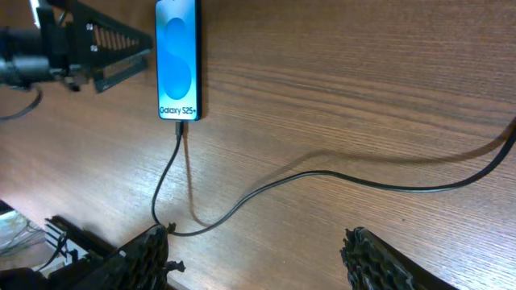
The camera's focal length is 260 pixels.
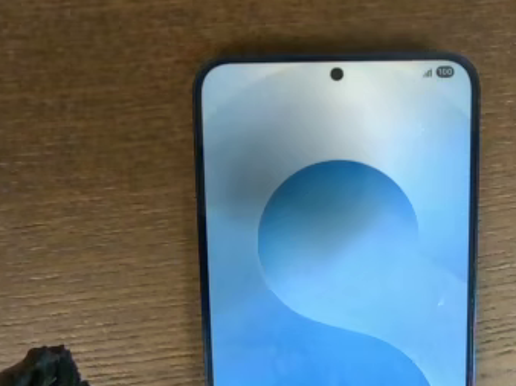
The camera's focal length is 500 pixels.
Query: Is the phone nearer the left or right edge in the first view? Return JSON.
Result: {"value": "left"}
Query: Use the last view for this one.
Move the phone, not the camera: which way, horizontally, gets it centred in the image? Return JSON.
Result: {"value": "left"}
